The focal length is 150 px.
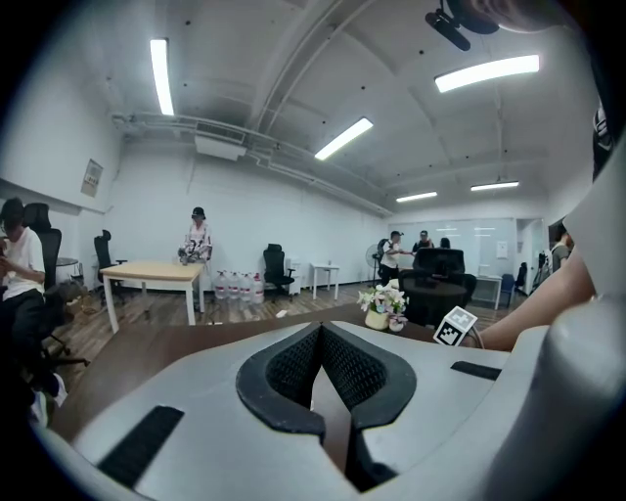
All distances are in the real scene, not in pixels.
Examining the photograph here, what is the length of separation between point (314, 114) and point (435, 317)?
3.525 metres

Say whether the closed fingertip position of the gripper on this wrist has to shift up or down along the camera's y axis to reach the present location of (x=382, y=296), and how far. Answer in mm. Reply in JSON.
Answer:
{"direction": "down", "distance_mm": 155}

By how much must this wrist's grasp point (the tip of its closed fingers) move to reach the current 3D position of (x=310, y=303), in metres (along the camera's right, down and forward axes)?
(-0.180, 1.058, 2.806)

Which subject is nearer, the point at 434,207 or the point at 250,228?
the point at 250,228

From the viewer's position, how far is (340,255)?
4.646 m

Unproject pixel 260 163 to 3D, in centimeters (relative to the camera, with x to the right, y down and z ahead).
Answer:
(-127.6, -187.4, 286.3)

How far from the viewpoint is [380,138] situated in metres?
2.817

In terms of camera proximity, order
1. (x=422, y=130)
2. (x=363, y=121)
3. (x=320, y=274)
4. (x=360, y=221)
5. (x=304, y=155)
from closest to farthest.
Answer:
(x=363, y=121) < (x=422, y=130) < (x=304, y=155) < (x=320, y=274) < (x=360, y=221)

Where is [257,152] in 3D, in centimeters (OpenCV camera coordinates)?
(-126.7, -201.5, 262.1)

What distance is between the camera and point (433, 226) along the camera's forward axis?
170.11 inches

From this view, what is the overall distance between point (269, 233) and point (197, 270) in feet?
6.732

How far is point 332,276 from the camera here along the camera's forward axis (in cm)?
440.9

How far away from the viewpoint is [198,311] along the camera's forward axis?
1.826 meters

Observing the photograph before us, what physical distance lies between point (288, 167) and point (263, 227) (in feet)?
4.751

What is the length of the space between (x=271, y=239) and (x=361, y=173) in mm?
3620

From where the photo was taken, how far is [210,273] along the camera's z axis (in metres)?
2.655

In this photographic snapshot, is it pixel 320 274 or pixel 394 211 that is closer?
pixel 320 274

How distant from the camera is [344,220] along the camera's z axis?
4.707m

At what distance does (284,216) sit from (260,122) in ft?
7.106

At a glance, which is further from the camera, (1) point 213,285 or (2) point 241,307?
(1) point 213,285

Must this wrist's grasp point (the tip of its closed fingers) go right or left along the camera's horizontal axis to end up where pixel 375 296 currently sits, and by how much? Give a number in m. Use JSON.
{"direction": "right", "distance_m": 0.242}

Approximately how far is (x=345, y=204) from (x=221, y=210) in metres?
3.595

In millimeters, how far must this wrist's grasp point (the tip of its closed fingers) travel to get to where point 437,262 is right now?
973

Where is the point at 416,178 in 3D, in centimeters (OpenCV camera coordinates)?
(311.1, -227.5, 399.8)

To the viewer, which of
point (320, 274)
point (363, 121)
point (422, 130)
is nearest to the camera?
point (363, 121)

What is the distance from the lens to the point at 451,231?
3831mm

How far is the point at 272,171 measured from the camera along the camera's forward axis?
3.328 metres
